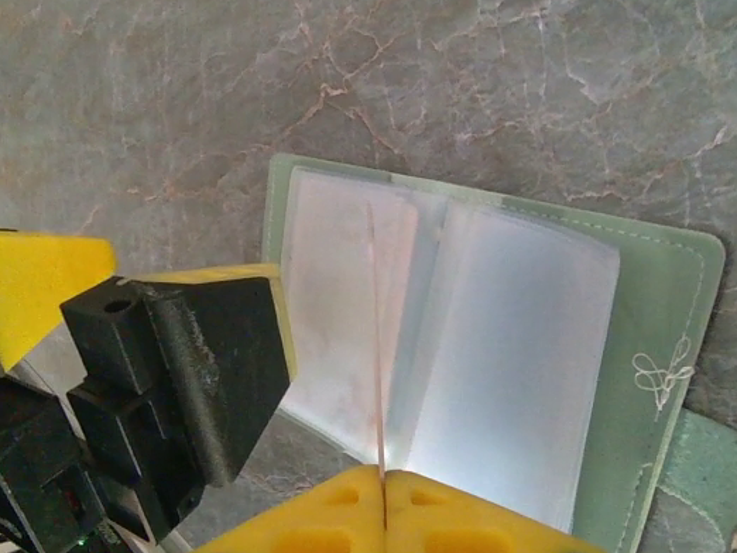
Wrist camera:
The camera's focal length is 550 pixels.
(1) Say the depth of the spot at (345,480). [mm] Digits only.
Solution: 84
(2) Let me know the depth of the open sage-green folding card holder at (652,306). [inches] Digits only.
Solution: 5.2
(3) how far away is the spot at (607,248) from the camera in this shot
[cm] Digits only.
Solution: 14.0
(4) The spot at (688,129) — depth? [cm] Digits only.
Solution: 12.6
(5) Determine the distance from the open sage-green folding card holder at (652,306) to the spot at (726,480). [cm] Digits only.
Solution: 4.3
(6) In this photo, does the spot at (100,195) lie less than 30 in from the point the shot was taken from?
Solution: Yes.
